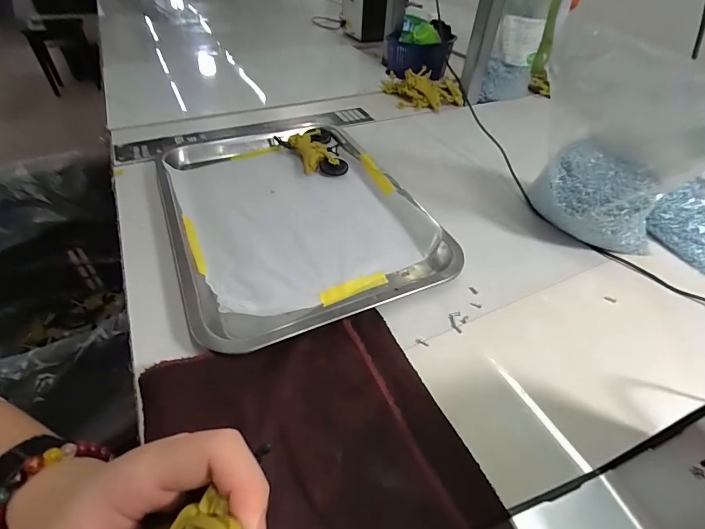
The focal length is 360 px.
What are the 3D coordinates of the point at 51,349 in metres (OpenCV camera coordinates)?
(-0.342, 0.096, 0.413)

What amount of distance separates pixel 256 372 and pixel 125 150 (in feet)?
1.344

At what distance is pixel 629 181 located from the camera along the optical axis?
1.218ft

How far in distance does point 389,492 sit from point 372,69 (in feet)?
2.849

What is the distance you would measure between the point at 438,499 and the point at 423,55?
0.773 m

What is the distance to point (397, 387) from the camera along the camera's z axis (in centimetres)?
27.6

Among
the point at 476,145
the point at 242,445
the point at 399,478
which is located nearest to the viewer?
the point at 242,445

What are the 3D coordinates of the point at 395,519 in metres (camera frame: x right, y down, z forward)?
(0.025, 0.153, 0.218)

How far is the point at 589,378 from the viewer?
305 mm

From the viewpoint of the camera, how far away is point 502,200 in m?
0.457

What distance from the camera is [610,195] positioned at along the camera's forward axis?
36.4cm

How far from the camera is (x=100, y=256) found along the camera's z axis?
78.2 centimetres

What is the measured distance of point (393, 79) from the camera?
0.706 m

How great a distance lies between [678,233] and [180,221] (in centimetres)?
55.0

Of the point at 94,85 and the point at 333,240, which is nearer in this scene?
the point at 333,240

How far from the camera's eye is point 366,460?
0.791 feet

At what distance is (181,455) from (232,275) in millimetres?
219

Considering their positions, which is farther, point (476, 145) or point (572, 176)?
point (476, 145)

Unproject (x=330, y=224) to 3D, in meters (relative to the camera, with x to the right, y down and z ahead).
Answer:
(-0.025, -0.045, 0.410)

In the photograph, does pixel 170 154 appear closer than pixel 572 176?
No

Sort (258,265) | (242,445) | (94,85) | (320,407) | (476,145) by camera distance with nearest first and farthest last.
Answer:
(242,445) < (320,407) < (258,265) < (476,145) < (94,85)

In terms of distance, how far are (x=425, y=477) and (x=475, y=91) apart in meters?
0.677

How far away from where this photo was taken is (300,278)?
0.353 meters
